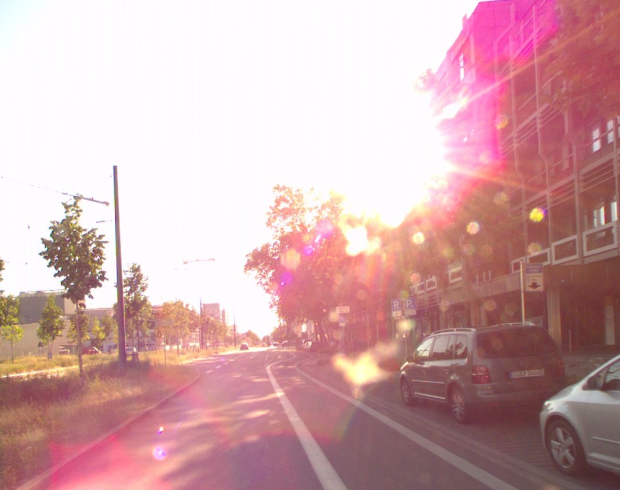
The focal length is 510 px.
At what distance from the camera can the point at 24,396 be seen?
12027 mm

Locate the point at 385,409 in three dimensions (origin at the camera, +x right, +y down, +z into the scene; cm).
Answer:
(166, 367, 1141)

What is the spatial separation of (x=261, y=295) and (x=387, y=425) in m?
43.8

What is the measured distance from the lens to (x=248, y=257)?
2089 inches

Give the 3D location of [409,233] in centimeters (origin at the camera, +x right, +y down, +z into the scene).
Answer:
(334, -26, 1894)

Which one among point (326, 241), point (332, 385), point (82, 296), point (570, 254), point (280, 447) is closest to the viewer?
point (280, 447)

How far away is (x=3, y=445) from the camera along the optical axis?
6.27 metres

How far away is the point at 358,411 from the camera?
10.8 meters

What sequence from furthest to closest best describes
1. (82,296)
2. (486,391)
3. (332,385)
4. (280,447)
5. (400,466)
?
(332,385) > (82,296) > (486,391) > (280,447) > (400,466)

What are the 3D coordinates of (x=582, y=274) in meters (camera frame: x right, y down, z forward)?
(9.63, 1.24, 20.20)

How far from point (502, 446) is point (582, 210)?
21295 millimetres

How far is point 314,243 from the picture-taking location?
4746 cm

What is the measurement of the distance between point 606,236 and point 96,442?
25317 mm

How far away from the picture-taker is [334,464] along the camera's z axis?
20.0 feet

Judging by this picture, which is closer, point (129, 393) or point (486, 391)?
point (486, 391)

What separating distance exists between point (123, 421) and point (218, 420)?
1.90 m

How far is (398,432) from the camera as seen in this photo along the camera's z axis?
835cm

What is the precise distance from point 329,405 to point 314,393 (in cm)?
319

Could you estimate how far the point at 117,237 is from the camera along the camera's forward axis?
23.3 metres

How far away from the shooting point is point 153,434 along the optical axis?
8.05 m

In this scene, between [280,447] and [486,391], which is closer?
[280,447]

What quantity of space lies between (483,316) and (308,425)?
2565 centimetres

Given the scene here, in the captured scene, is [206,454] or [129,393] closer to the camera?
[206,454]
